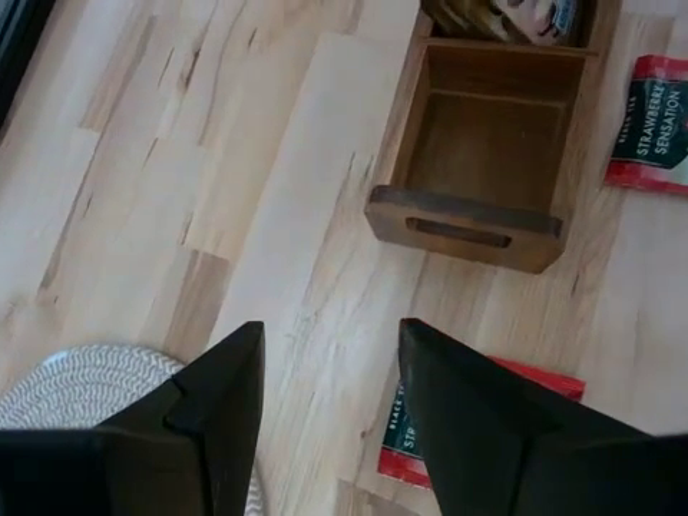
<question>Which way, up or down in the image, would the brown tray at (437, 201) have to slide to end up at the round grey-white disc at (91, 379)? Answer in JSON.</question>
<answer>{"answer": "down"}</answer>
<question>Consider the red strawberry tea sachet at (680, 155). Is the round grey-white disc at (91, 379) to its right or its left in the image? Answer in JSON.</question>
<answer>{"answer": "left"}</answer>
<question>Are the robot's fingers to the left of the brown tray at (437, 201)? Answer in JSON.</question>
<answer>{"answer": true}</answer>
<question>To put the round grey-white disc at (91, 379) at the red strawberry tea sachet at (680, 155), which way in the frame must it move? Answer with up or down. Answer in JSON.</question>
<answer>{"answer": "up"}</answer>
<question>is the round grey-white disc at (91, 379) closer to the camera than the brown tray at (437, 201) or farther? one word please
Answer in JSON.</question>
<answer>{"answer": "farther"}</answer>
